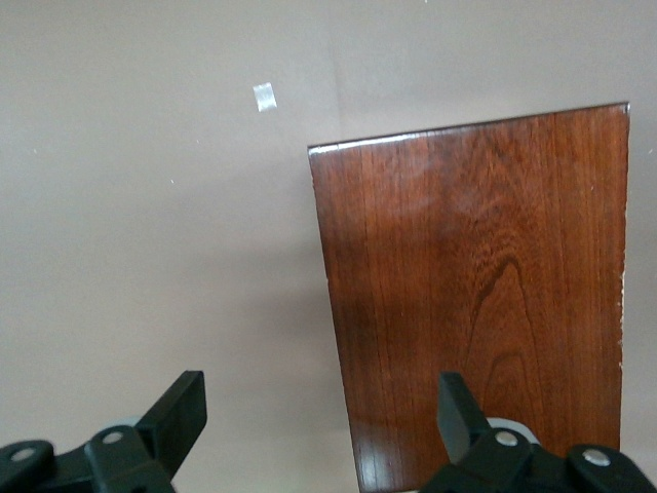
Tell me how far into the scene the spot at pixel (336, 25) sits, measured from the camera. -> Maybe 48.3 centimetres.
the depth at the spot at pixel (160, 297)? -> Roughly 56.5 centimetres from the viewpoint.
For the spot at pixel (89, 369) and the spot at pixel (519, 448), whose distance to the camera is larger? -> The spot at pixel (89, 369), it's more distant.
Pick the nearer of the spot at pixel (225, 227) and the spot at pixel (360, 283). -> Pretty sure it's the spot at pixel (360, 283).
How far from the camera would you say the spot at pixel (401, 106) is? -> Estimated at 50.5 centimetres.
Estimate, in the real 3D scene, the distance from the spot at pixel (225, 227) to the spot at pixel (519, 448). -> About 48.9 centimetres, straight-line.
